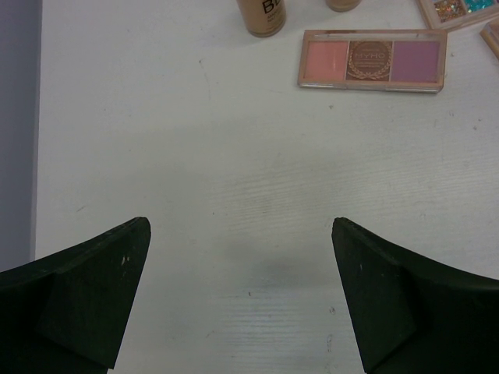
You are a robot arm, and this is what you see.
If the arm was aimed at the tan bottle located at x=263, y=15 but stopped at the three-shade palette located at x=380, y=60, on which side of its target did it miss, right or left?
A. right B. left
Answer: A
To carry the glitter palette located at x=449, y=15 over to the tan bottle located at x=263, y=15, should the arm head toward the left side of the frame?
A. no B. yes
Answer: B
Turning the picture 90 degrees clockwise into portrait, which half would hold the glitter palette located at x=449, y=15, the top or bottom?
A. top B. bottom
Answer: B
